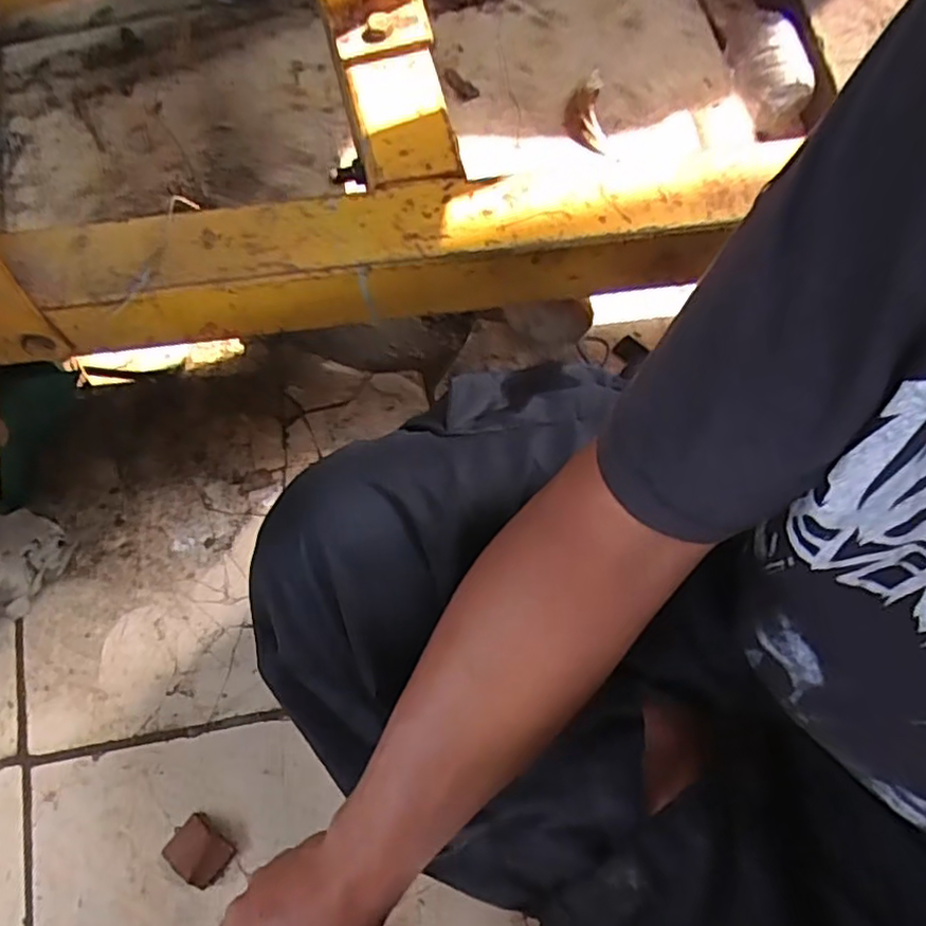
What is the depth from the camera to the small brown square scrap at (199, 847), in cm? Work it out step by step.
Edge pixels: (175, 829), (223, 875)
True size across the line of sight: about 5.2 cm
Size in pixels = sqrt((223 - 175)^2 + (875 - 829)^2) = 66 px
Focal length: about 680 px
Depth = focal length * true size / size in pixels = 680 * 5.2 / 66 = 53.6 cm
